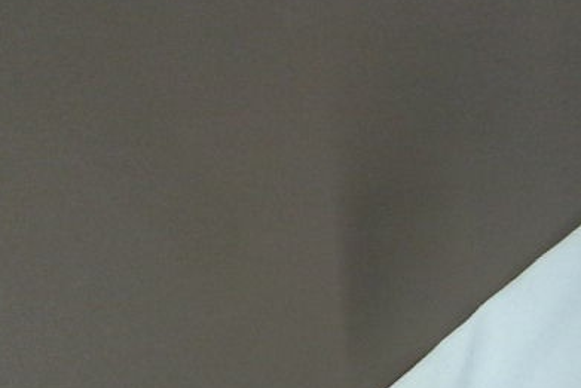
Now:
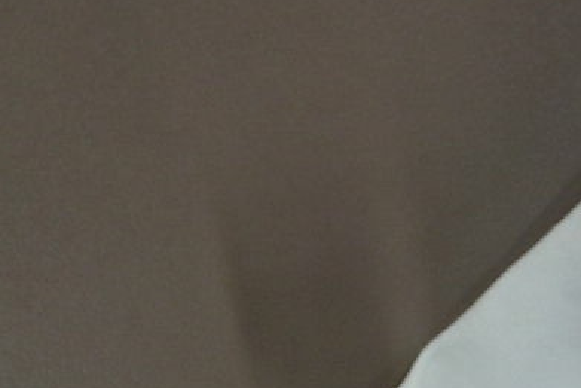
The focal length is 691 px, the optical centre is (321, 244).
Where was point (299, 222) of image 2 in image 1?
[400, 211]
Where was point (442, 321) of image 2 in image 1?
[486, 291]
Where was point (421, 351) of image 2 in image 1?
[470, 311]
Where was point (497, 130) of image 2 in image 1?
[537, 164]
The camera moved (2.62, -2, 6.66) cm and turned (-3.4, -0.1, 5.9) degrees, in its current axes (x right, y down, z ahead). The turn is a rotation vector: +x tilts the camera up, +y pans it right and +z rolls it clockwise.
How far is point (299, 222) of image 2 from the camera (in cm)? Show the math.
Same point in image 1: (400, 211)
Lens distortion: small
Corrected for the turn = (400, 211) rotated by (3.4, 0.1, -5.9) degrees = (396, 162)
Shift in x = 396 - 299 = 97 px
Pixels from centre = 396 - 321 = 75 px
Depth = (focal length * move right - pixels from centre * move ahead) / shift = (691 * 2.62 - 75 * 6.66) / 97 = (1810.42 - 499.5) / 97 = 1310.92 / 97 = 13.5 cm
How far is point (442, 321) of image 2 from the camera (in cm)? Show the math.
Same point in image 1: (486, 291)
Lens distortion: small
Corrected for the turn = (486, 291) rotated by (3.4, 0.1, -5.9) degrees = (489, 233)
Shift in y = 233 - 321 = -88 px
Pixels from centre = 233 - 244 = -11 px
Depth = (focal length * move down - pixels from centre * move ahead) / shift = (691 * (-2) - (-11) * 6.66) / (-88) = (-1382 - (-73.26)) / (-88) = -1308.74 / (-88) = 14.9 cm
